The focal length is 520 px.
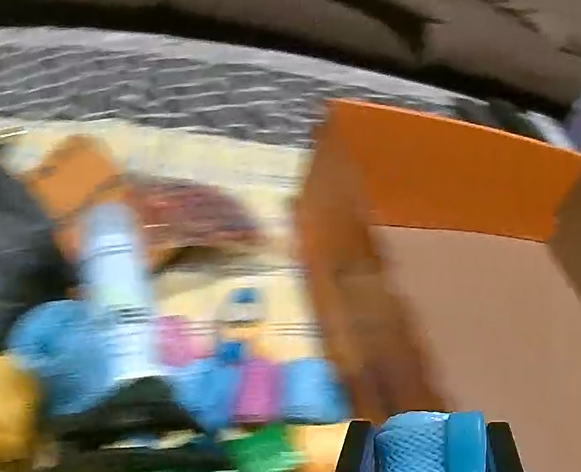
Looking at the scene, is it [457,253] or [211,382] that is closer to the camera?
[211,382]

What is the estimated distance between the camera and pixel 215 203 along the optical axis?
303 millimetres

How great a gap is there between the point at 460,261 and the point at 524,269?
0.063m

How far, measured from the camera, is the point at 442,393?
0.173 meters

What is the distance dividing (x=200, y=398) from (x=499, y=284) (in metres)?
0.252

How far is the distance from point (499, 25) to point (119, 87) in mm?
1077

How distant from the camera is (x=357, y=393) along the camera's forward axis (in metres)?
0.245

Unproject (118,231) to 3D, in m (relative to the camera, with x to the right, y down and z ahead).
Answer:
(-0.088, -0.004, 0.257)

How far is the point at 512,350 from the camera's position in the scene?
319 mm

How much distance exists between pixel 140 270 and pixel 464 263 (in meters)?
0.244

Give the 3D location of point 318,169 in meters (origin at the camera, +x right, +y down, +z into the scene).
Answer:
(0.017, -0.042, 0.326)

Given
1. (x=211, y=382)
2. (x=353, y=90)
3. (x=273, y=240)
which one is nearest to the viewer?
(x=211, y=382)

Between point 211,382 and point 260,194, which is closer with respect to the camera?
point 211,382

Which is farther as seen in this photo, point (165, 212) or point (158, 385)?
point (165, 212)

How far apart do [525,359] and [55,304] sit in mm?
286

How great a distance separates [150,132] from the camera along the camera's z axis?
0.404 m

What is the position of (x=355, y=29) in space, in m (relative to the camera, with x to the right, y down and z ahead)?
(0.111, -0.417, 0.992)

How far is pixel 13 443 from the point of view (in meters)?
0.157

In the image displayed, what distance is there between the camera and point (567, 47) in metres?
1.234

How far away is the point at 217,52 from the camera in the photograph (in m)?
0.558

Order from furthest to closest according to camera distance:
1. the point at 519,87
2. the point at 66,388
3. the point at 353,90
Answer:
the point at 519,87
the point at 353,90
the point at 66,388

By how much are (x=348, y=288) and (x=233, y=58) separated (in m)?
0.379

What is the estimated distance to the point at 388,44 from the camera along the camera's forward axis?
1029 mm
